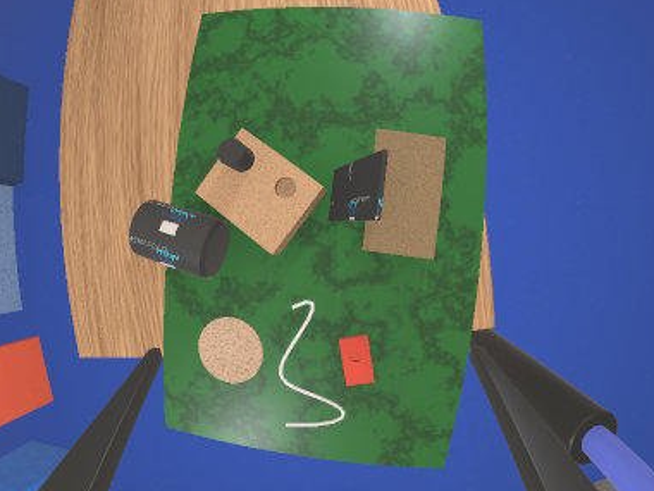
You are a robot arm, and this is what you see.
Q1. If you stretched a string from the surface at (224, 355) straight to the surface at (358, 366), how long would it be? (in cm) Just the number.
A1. 18

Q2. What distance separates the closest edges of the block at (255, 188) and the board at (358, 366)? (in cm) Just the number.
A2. 13

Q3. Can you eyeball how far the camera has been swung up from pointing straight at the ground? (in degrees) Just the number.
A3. 6

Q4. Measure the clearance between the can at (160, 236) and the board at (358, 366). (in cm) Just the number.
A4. 17

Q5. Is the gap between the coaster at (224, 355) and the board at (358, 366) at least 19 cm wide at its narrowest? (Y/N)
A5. N

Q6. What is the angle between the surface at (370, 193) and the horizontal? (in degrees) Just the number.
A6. 65

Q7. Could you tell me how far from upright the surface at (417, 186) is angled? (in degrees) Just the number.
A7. 90

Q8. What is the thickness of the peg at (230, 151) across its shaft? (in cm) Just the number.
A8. 3

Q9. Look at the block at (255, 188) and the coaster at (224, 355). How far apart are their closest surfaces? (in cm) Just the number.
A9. 10

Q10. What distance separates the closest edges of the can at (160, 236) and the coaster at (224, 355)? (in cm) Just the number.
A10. 6

